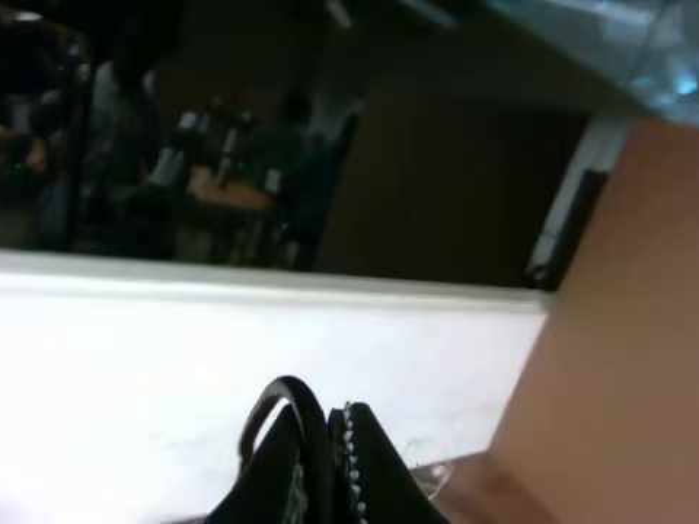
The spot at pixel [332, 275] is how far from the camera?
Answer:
About 30 in.
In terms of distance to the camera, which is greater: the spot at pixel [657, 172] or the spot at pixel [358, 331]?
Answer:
The spot at pixel [657, 172].
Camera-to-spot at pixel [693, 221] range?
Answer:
About 32 in.
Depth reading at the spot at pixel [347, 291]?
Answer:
About 27 in.
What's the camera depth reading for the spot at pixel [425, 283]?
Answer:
About 33 in.
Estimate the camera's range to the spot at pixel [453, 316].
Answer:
About 33 in.
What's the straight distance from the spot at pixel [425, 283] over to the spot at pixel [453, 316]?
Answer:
About 3 in.
